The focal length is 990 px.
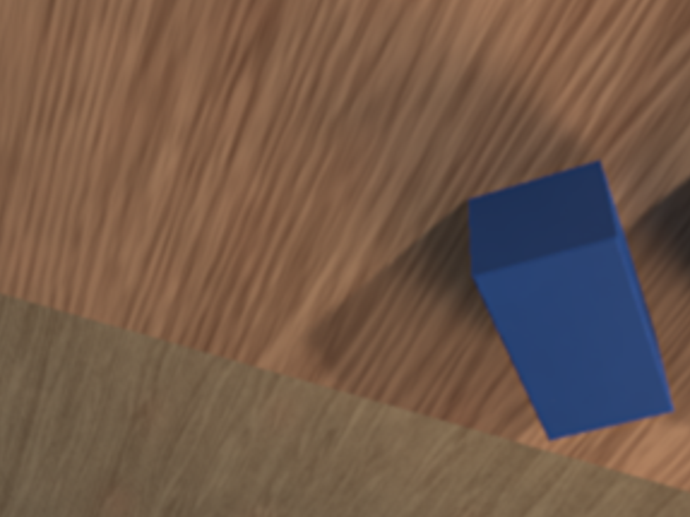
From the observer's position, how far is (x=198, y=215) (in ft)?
0.982

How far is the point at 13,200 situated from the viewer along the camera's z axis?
11.83 inches

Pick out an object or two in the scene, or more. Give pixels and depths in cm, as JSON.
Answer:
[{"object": "block", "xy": [568, 301], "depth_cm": 26.4}]

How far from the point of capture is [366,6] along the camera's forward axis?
0.251 m

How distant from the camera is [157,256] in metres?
0.311

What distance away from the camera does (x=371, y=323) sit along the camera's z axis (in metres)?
0.324

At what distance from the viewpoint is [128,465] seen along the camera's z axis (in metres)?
1.598
